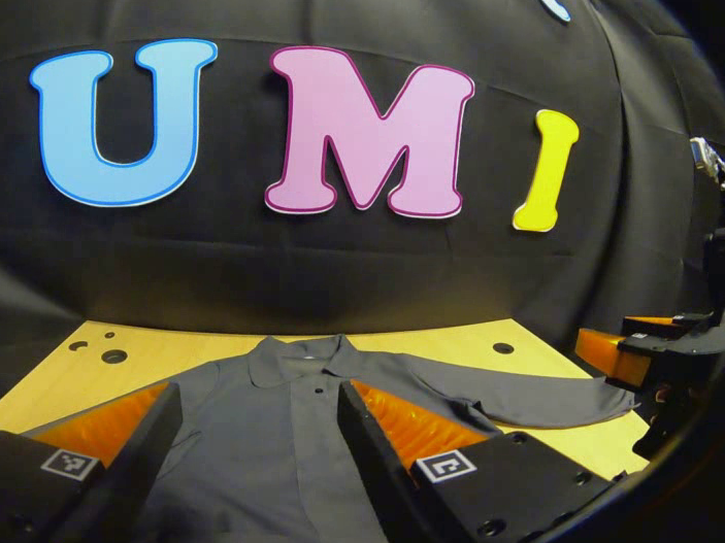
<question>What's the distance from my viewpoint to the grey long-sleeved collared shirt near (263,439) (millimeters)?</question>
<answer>426 mm.</answer>
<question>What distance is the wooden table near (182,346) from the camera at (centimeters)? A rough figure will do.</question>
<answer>61 cm.</answer>
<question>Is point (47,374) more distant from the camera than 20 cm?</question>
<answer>Yes.</answer>
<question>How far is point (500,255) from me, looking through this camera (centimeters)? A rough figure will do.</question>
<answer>74 cm.</answer>
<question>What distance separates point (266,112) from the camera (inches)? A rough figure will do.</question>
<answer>18 in.</answer>
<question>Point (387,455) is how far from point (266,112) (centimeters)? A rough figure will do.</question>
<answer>52 cm.</answer>
